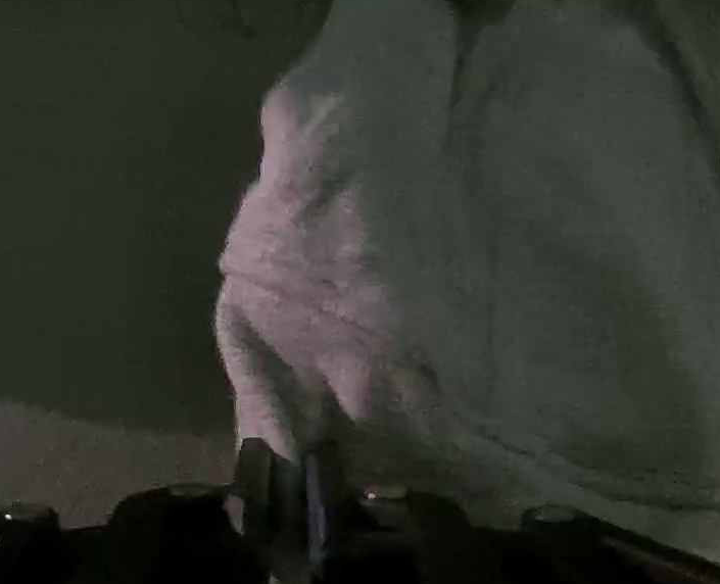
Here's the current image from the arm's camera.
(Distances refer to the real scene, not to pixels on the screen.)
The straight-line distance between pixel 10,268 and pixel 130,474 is 2.8in.
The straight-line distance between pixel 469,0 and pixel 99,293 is 7.2in.
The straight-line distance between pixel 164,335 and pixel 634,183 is 6.2in.
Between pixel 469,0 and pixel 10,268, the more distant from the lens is pixel 469,0.
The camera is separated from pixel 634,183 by 9.5in.
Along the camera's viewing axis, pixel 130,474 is 7.4in out.
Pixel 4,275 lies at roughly 8.0in from the camera.
